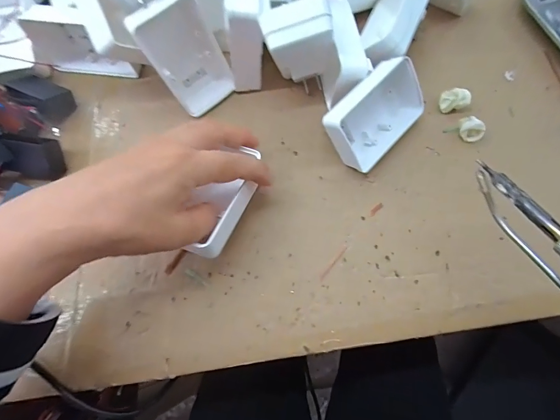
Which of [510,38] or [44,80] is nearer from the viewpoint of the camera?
[510,38]

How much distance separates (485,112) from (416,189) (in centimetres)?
10.6

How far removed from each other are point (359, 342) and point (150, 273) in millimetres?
174

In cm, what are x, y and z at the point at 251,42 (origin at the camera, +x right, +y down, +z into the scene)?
(-2.2, -13.8, 27.4)

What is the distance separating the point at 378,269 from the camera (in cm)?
25.6

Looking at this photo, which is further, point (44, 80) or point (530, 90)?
point (44, 80)

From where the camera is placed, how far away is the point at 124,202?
0.610 feet

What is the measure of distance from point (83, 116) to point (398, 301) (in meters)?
0.337

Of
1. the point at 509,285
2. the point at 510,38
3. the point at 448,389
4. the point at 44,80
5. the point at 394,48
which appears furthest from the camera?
the point at 448,389

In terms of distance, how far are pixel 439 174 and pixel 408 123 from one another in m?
0.054

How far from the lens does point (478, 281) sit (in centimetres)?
24.3

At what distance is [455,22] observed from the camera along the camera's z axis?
0.334 metres

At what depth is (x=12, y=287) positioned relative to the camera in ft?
0.547

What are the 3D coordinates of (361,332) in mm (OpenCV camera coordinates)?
(63, 93, 243)

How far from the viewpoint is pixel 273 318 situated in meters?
0.253

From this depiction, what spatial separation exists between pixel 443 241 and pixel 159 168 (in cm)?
21.8

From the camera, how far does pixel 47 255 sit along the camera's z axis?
171mm

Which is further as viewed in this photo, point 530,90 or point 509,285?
point 530,90

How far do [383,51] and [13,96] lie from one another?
34.4cm

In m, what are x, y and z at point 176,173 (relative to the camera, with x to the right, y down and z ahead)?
(-0.059, -0.021, 0.200)

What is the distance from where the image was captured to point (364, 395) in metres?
0.412

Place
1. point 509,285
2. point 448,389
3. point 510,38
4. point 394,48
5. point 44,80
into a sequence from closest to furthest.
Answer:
point 509,285 → point 394,48 → point 510,38 → point 44,80 → point 448,389

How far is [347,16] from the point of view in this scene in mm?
279
